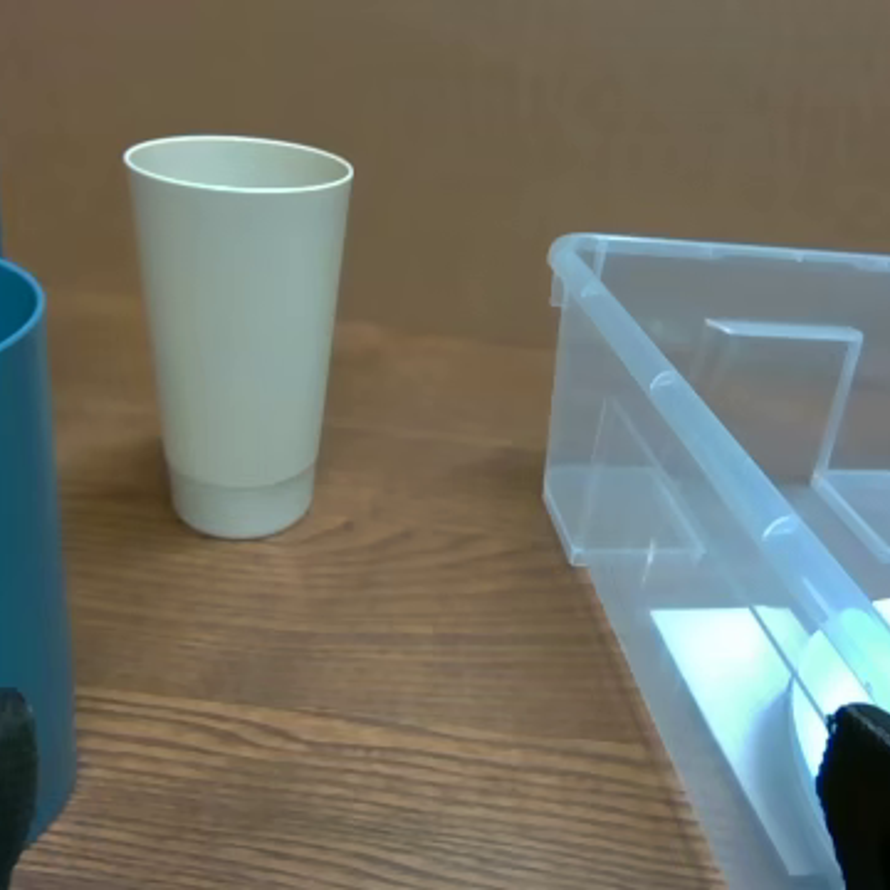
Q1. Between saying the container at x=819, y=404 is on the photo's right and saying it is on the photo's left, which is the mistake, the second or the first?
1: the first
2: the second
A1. 2

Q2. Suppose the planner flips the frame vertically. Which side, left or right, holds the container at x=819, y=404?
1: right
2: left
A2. 1

